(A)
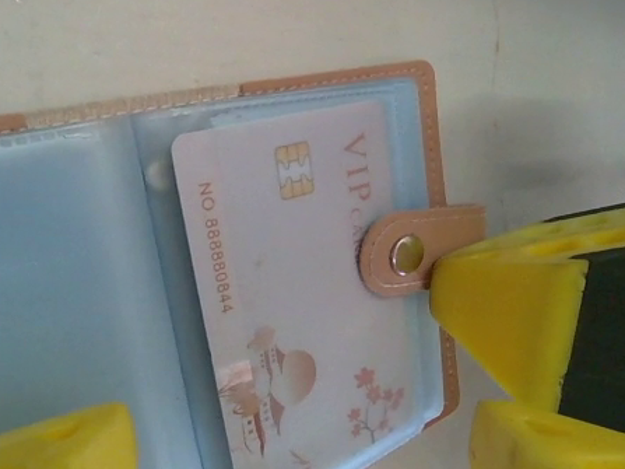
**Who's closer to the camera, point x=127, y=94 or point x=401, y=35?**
point x=127, y=94

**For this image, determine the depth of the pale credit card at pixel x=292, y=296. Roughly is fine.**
123 mm

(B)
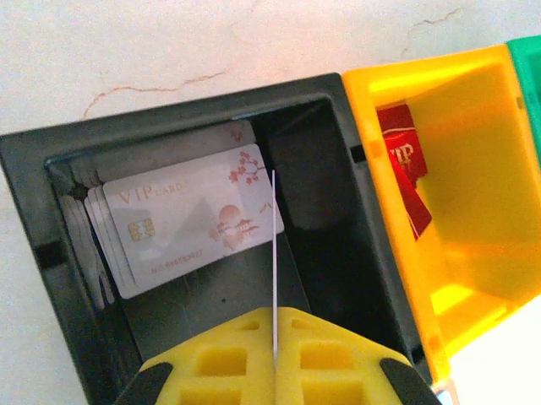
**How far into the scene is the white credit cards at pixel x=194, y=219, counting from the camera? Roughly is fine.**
173 mm

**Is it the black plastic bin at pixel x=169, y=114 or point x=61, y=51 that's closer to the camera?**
the black plastic bin at pixel x=169, y=114

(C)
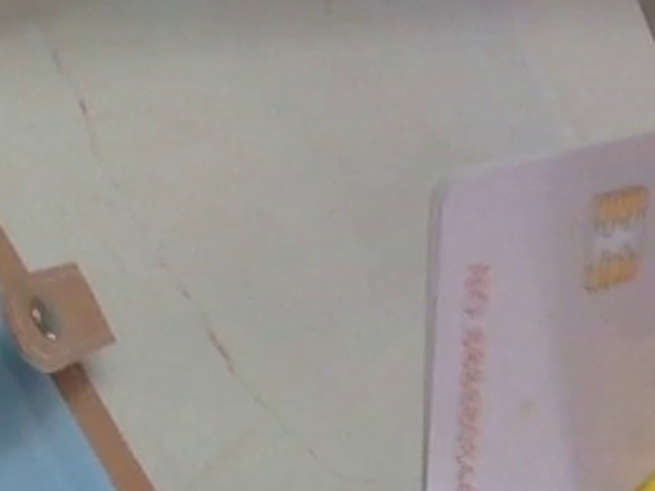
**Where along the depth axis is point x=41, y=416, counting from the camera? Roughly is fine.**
236 mm

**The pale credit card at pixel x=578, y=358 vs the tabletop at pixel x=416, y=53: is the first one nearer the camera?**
yep

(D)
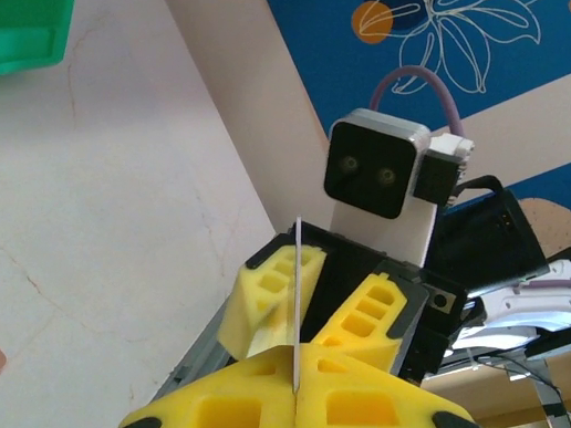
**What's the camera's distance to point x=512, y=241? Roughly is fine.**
246 mm

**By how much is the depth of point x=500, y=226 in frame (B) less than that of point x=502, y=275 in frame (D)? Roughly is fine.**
41 mm

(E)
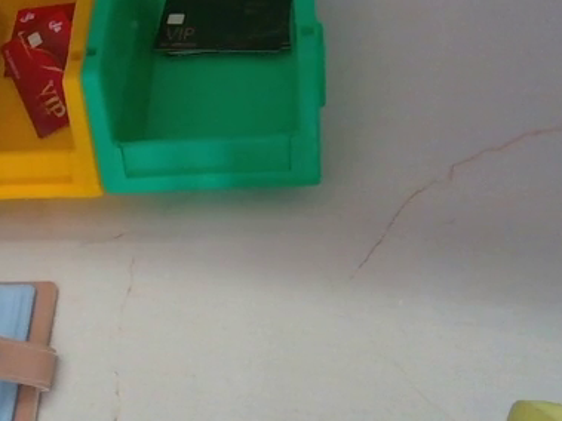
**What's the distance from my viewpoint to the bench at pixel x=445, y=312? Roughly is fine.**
300 mm

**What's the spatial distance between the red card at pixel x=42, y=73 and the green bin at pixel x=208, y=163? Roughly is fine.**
159 mm

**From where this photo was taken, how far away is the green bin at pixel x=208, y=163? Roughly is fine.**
306 mm

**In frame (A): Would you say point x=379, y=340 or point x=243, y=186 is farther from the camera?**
point x=379, y=340

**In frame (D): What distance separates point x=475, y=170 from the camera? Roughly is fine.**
673 mm

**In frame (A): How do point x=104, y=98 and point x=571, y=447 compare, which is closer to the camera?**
point x=571, y=447

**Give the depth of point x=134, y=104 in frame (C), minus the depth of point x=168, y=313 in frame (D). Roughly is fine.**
-87 mm

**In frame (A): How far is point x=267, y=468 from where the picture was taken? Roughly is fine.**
126 mm

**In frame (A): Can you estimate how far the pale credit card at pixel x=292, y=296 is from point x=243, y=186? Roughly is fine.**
28 mm

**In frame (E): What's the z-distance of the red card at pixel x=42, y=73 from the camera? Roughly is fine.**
379 mm

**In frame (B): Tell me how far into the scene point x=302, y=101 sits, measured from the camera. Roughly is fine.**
128 mm

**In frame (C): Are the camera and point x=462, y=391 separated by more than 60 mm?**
yep

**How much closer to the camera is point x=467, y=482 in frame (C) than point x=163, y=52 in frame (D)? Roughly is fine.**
455 mm

